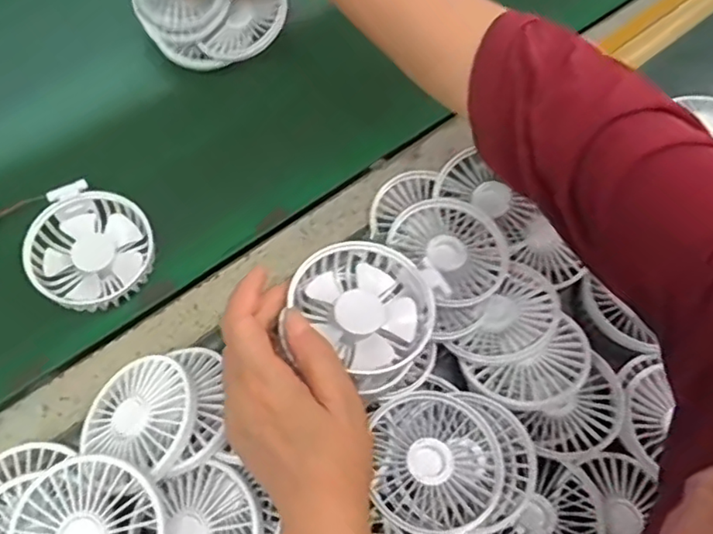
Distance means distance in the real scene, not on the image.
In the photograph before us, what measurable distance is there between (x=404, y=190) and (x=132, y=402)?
0.262 m

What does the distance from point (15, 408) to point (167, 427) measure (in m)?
0.128

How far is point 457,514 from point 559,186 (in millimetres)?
208

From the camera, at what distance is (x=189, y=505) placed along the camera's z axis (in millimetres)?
360

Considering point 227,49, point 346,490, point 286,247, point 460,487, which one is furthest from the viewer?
point 227,49

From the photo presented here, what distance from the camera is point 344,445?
315 mm

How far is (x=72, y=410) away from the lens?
0.400m

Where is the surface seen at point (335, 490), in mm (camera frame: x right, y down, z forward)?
(-11, 116, 308)

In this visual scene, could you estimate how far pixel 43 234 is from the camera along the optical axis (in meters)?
0.434

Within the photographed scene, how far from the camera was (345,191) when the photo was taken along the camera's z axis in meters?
0.483

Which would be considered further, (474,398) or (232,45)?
(232,45)

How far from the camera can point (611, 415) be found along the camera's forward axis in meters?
0.424

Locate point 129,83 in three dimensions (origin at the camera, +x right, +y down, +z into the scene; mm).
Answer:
(-268, -217, 689)

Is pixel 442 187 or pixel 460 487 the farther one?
pixel 442 187

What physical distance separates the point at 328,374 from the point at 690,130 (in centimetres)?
23.3

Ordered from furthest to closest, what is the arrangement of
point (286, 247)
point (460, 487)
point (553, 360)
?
point (286, 247), point (553, 360), point (460, 487)

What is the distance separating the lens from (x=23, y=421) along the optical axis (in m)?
0.395

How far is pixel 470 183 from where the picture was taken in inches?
19.08

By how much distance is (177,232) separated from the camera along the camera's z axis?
74.0cm

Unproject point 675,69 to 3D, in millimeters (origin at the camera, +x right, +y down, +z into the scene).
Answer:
(311, -194, 600)

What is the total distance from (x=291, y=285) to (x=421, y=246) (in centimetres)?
11.9

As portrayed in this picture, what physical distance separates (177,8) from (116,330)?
28.0cm

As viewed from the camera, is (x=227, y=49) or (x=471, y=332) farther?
(x=227, y=49)
